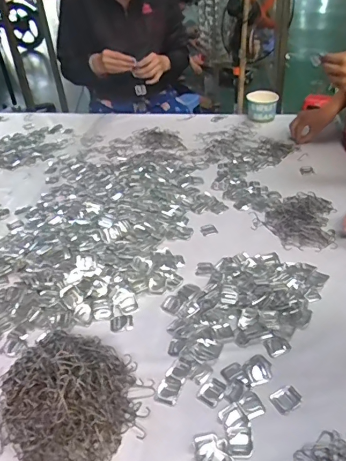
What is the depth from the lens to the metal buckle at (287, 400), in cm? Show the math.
Opposite edges: (274, 406), (297, 390)
True span across the view ≈ 3.7 cm
Apparent span = √((297 − 274)² + (406 − 390)²) = 28 px
Focal length ≈ 420 px
Depth = focal length × true span ÷ apparent span = 420 × 3.7 ÷ 28 = 55.5 cm
